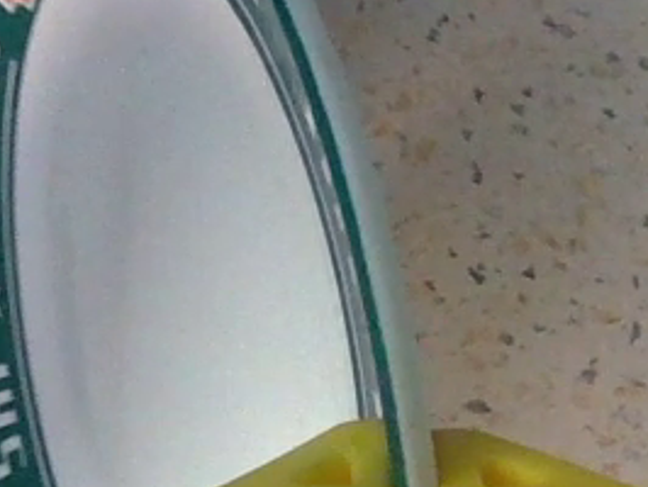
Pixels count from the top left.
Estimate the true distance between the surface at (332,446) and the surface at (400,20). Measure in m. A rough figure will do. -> around 0.09 m
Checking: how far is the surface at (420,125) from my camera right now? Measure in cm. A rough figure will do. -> around 16 cm
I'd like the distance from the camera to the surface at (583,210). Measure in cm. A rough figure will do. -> around 15 cm
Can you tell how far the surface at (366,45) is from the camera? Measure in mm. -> around 161 mm
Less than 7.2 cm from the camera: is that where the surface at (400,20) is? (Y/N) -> N
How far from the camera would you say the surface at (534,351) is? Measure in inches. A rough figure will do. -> around 6 in
